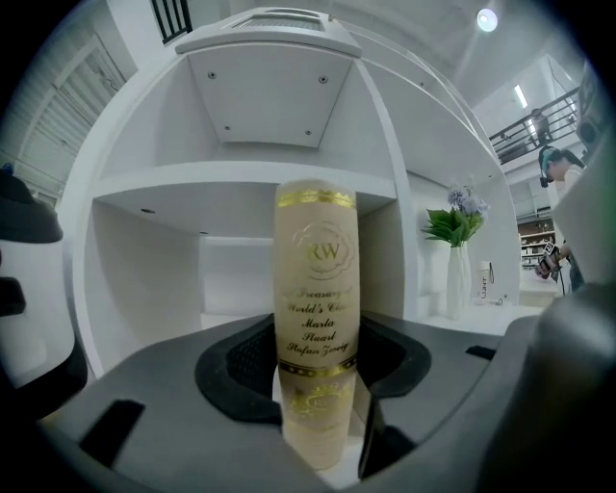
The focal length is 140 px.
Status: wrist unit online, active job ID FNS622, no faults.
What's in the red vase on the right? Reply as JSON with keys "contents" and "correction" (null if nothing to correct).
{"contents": "pale purple flowers with green leaves", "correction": "the vase is white, not red"}

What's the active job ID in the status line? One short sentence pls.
The active job ID is FNS622.

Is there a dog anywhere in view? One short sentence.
No, there's no dog in view.

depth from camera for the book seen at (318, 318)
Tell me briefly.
From the lens, the book seen at (318, 318) is about 6.0 cm away.

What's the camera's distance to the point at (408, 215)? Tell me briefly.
In this image, the depth of the point at (408, 215) is roughly 9.3 cm.

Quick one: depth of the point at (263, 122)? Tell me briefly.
From where the picture was taken, the point at (263, 122) is about 25.0 cm away.

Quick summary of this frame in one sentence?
A gripper holds a cream book with gold decoration, spine toward the camera, in front of white shelving, with a vase of flowers and a person off to the right.

